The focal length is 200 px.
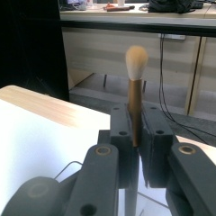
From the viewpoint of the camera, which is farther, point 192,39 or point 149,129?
point 192,39

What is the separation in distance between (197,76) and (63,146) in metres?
1.209

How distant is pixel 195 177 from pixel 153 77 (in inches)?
58.99

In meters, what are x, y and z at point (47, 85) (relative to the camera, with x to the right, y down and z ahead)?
(-0.500, -0.190, 1.634)

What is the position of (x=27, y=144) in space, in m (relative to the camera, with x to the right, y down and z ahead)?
(-0.158, 0.072, 0.391)

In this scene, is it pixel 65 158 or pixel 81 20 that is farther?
pixel 81 20

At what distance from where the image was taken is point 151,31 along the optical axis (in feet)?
3.112

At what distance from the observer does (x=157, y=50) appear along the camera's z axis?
4.455 feet

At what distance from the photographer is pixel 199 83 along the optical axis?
1344 mm

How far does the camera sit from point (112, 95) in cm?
190.9

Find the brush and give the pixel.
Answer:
(135, 63)

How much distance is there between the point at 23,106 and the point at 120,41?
1.106m

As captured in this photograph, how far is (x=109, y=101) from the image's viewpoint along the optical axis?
1.815 meters

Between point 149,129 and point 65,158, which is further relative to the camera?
point 65,158

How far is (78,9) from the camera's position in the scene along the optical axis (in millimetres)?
1621

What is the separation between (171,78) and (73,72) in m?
1.025

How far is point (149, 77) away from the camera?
59.54 inches

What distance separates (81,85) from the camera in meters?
2.135
